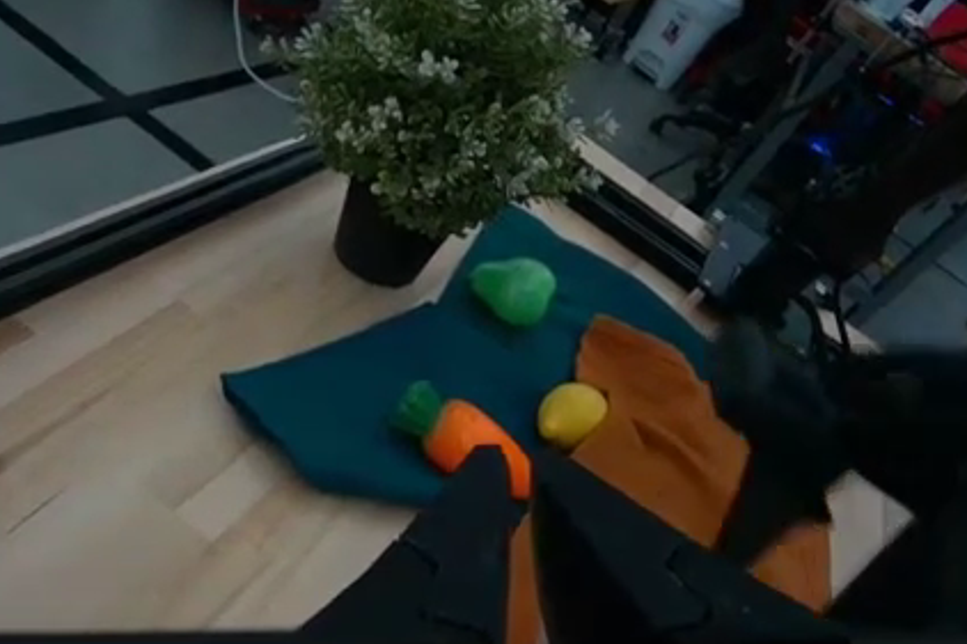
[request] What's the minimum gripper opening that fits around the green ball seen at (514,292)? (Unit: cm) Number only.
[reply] 5.9
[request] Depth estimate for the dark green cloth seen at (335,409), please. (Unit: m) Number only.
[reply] 0.409
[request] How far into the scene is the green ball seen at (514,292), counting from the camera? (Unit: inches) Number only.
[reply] 20.7
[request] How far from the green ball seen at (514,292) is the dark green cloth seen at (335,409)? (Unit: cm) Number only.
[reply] 17.7
